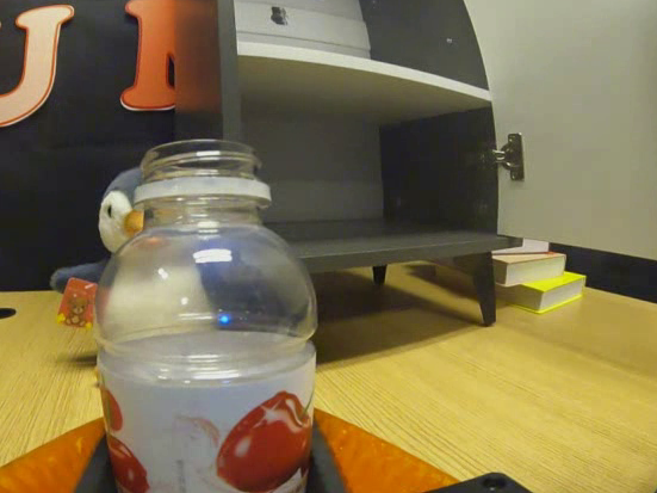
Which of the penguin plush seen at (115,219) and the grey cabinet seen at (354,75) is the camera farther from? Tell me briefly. The grey cabinet lies farther out.
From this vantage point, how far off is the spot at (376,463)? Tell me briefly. That's 0.097 meters.
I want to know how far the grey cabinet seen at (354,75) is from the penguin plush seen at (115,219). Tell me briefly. My estimate is 0.275 meters.
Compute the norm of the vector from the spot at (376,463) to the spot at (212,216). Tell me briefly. The distance is about 0.094 meters.
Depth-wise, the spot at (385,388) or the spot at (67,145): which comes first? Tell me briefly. The spot at (385,388) is closer.
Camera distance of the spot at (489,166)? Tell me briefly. Roughly 0.454 meters from the viewpoint.
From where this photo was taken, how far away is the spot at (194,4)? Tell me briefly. It's about 0.346 meters away.
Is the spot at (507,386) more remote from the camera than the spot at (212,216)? Yes.
